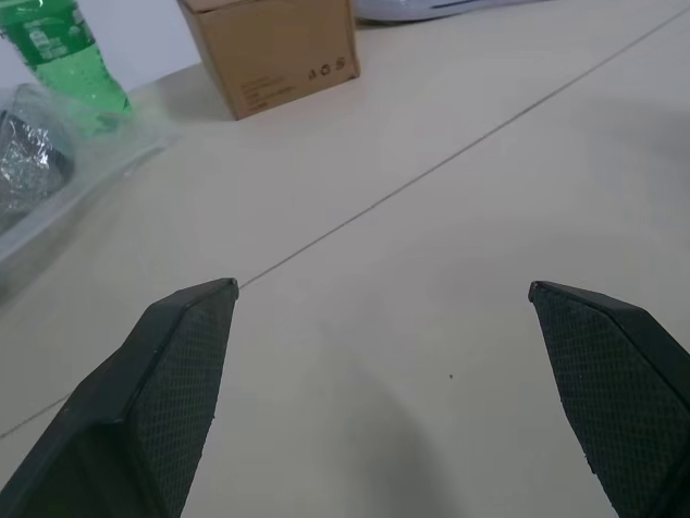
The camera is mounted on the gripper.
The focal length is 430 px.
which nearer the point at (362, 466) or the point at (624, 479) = point at (624, 479)
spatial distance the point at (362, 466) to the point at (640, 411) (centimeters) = 9.4
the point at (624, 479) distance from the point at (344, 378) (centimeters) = 10.6
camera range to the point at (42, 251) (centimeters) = 26.1
